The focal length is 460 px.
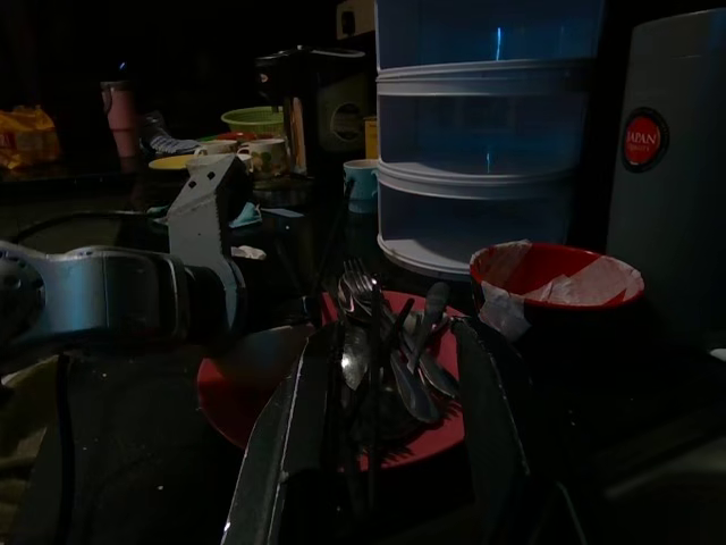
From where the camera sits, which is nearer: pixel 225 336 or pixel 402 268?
pixel 225 336

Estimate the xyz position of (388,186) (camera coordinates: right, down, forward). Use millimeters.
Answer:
(32, -91, 570)

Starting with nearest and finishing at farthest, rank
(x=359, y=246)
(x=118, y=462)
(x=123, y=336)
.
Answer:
1. (x=123, y=336)
2. (x=118, y=462)
3. (x=359, y=246)

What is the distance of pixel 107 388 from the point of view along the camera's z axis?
344mm

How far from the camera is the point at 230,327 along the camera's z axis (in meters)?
0.283

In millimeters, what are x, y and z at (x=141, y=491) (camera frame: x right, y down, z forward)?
(-124, 129, 256)

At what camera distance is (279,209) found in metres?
0.791

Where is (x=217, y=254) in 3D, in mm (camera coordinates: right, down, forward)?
(-92, -4, 290)

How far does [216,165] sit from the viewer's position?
1.059 feet

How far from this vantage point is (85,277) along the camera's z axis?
0.720 feet

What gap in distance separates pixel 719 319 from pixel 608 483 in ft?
0.538

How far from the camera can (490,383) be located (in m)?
0.084

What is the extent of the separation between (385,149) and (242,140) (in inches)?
32.38

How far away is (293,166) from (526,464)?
0.823 meters

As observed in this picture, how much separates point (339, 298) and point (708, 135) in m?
0.306

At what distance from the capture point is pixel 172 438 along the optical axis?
29.3cm

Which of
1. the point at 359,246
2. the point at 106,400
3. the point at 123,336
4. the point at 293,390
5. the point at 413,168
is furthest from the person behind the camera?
the point at 359,246

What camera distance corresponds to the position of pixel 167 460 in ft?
0.909

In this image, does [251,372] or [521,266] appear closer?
[251,372]

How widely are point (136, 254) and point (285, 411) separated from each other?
19.4cm

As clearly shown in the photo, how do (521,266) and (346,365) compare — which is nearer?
(346,365)

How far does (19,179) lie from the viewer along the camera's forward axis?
1064 millimetres

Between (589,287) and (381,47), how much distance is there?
1.126 feet
